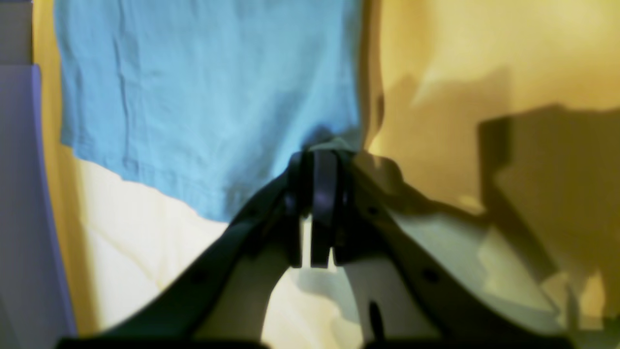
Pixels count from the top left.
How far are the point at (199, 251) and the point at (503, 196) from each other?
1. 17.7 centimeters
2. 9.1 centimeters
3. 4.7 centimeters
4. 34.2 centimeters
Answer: 1. 17.7 centimeters
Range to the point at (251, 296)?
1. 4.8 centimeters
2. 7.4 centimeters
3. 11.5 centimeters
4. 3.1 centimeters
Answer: 2. 7.4 centimeters
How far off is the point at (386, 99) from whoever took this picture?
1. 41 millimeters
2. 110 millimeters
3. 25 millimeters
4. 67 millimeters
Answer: 2. 110 millimeters
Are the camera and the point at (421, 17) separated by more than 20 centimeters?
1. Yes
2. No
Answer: 2. No
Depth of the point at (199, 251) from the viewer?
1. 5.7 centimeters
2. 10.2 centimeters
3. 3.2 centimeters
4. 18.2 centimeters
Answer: 4. 18.2 centimeters
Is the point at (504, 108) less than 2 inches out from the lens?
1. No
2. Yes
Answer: 1. No
